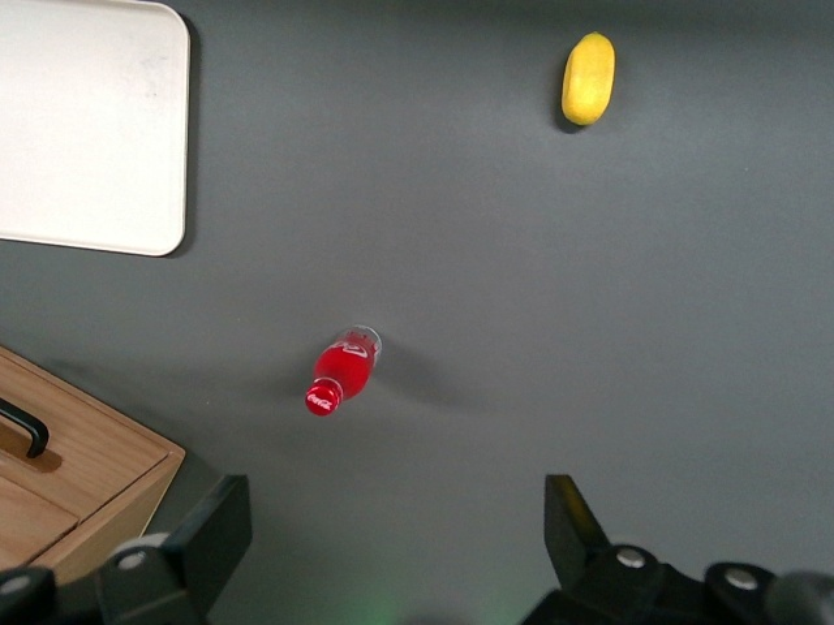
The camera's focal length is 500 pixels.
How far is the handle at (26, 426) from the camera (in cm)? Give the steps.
True size ≈ 6.0 cm
Edge pixels: (11, 404), (43, 451)
Size in the image = √((43 − 11)² + (451 − 404)²) = 57 px
Distance = focal length × true size / size in the image = 500 × 6.0 / 57 = 52.6 cm
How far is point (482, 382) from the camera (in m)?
0.600
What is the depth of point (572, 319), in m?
0.583
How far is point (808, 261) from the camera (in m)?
0.556
